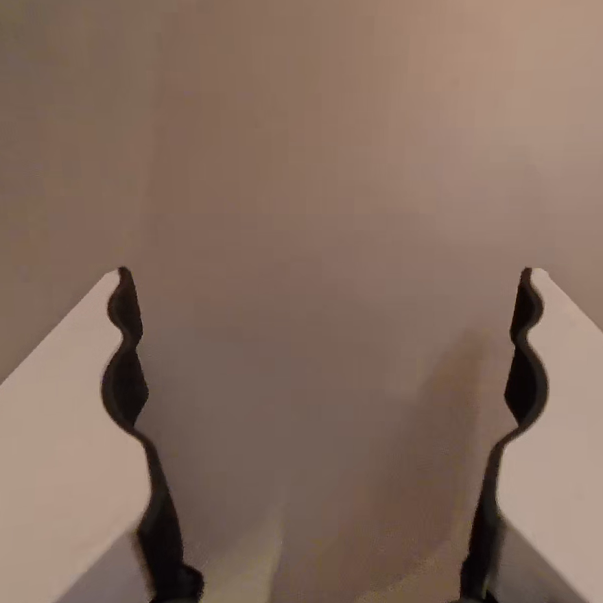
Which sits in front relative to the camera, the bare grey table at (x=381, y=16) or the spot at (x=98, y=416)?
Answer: The spot at (x=98, y=416).
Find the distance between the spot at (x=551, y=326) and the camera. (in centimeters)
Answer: 10.4 cm.
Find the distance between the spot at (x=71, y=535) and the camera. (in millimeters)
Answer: 68 mm.
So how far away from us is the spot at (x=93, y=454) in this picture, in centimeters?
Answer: 7.9 cm.
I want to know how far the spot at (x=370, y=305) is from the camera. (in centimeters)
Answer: 18.0 cm.
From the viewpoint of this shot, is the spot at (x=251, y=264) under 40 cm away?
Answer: Yes.
